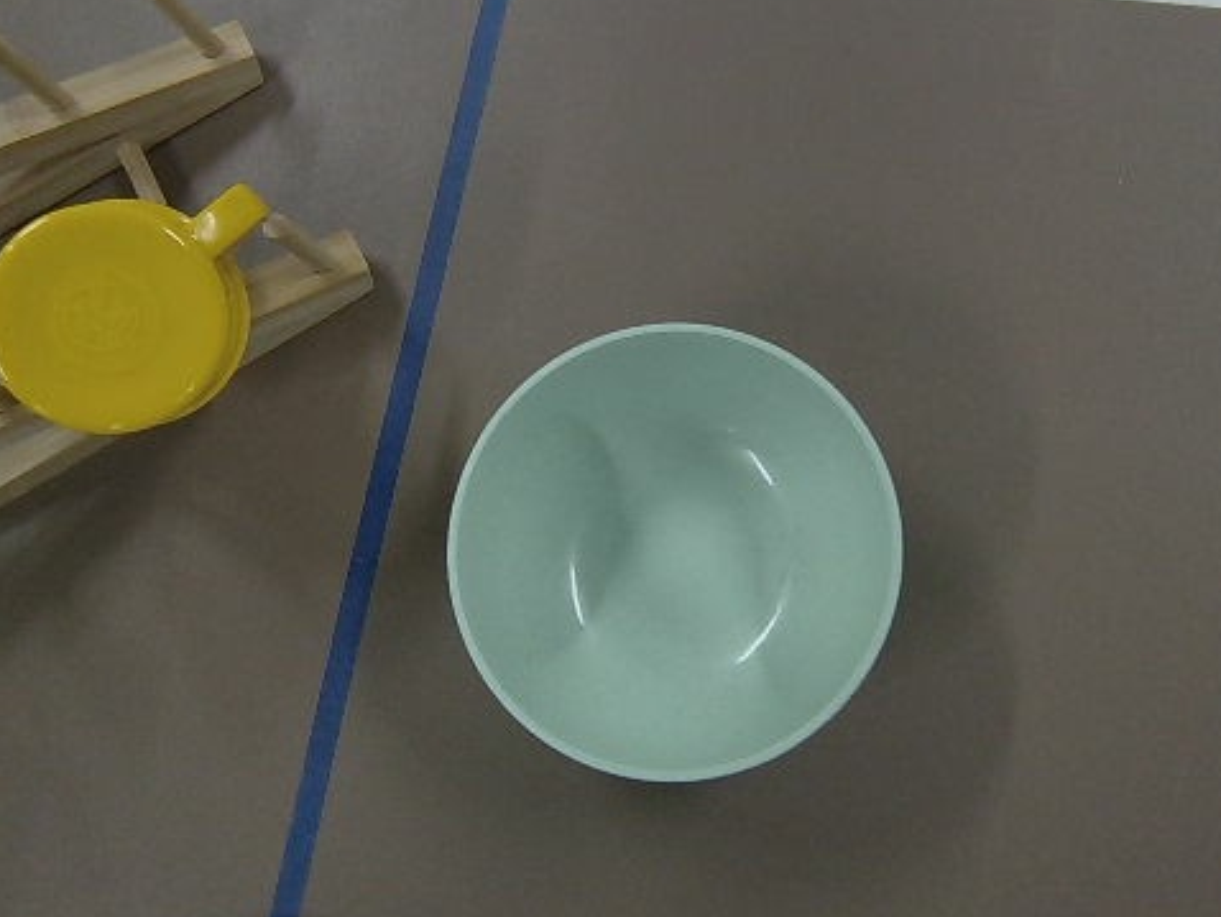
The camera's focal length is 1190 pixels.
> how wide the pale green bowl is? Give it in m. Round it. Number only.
0.13
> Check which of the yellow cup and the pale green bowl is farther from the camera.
pale green bowl
